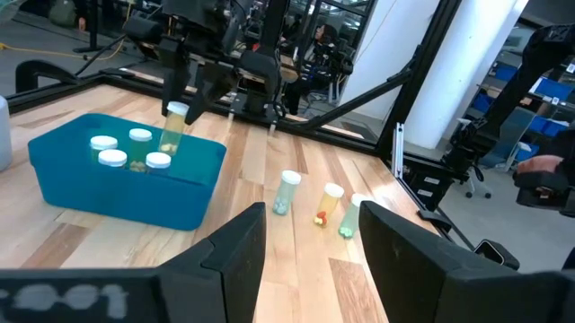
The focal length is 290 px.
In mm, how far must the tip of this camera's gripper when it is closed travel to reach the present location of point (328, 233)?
322

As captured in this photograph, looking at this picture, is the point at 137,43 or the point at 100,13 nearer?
the point at 137,43

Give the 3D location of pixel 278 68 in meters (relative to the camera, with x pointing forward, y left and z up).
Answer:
(0.349, 0.014, 0.115)

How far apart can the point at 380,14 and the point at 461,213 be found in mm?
2470

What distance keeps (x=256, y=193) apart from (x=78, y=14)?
5.59 metres

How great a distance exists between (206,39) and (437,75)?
4.40 meters

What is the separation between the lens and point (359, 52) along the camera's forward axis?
3691 millimetres

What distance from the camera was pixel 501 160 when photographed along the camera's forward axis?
3.77 m

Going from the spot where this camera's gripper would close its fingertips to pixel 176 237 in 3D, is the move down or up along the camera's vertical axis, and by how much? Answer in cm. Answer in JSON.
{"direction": "down", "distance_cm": 6.3}

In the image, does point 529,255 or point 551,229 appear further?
point 551,229

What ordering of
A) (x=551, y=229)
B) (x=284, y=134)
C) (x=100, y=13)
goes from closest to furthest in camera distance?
(x=284, y=134)
(x=551, y=229)
(x=100, y=13)

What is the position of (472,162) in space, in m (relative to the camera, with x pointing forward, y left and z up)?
(0.840, -0.531, 0.004)

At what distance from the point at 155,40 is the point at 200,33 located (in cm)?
6.0

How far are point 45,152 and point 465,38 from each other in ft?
15.34

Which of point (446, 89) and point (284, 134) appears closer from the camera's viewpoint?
point (284, 134)

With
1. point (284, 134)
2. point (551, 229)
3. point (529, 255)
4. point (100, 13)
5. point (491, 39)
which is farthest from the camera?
point (100, 13)

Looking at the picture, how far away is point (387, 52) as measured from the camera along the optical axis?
12.037 ft

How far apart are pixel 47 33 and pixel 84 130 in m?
5.33

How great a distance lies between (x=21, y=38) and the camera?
142.96 inches

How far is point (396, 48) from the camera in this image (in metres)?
3.64

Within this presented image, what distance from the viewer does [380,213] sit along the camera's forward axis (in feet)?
0.30

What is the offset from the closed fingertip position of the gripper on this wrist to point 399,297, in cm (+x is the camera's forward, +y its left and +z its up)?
(-3.2, -1.9, -1.7)

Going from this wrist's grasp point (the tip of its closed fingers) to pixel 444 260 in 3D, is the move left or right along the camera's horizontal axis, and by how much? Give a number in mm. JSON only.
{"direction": "right", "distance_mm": 23}

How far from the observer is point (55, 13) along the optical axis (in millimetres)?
4367

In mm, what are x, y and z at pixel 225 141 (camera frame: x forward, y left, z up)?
(603, 132, 48)

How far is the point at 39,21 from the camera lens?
442.3cm

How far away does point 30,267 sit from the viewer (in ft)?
0.80
